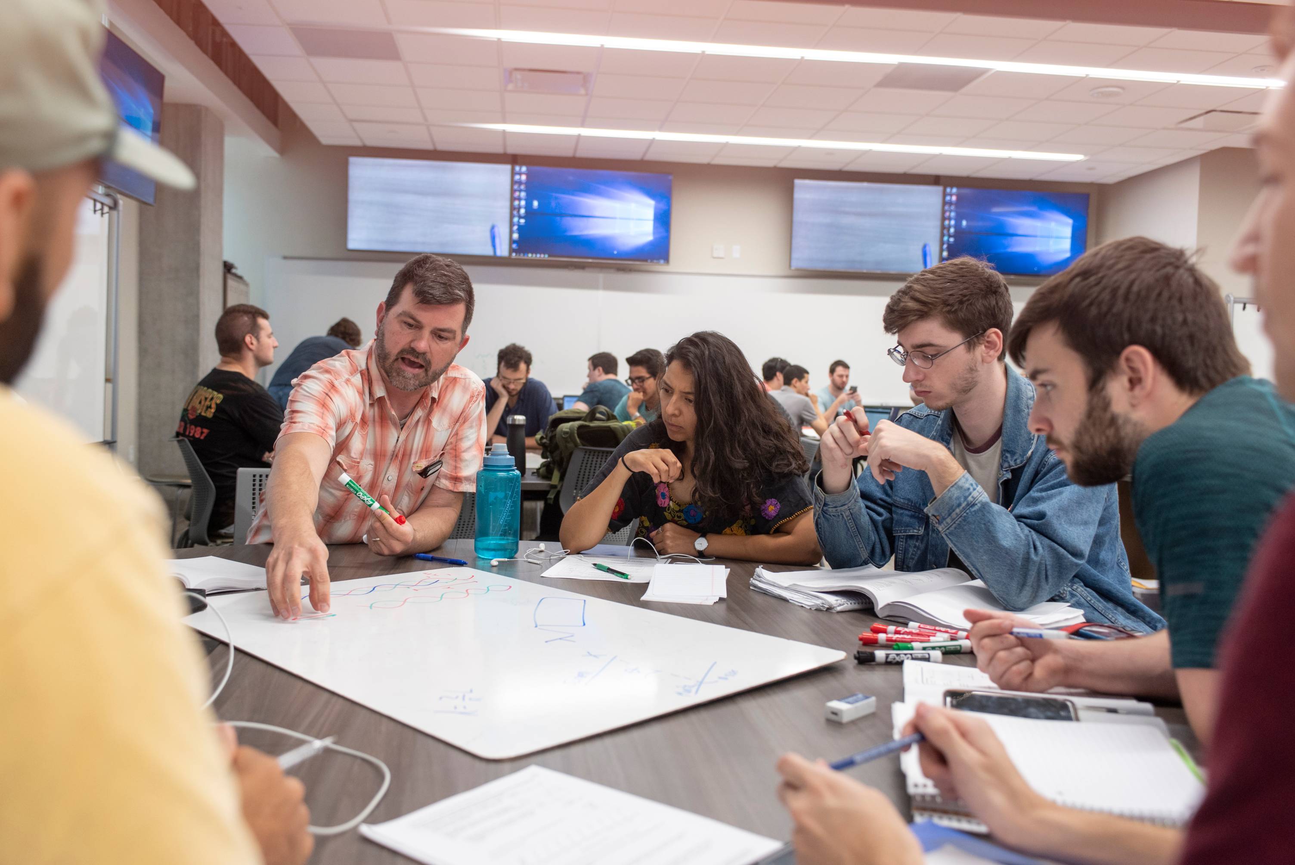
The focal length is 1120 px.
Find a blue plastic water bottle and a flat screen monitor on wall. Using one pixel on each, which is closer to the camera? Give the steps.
Blue plastic water bottle: at (499, 506), depth ≈ 199.6 cm
Flat screen monitor on wall: at (132, 110), depth ≈ 409.7 cm
Compare the depths: 199.6 < 409.7
Answer: blue plastic water bottle
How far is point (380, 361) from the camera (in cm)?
219.1
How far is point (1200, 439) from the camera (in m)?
1.071
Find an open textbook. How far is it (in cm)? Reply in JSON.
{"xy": [902, 595], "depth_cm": 167.4}
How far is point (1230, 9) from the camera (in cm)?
443.6
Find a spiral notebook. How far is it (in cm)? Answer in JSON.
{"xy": [1075, 771], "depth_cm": 106.2}
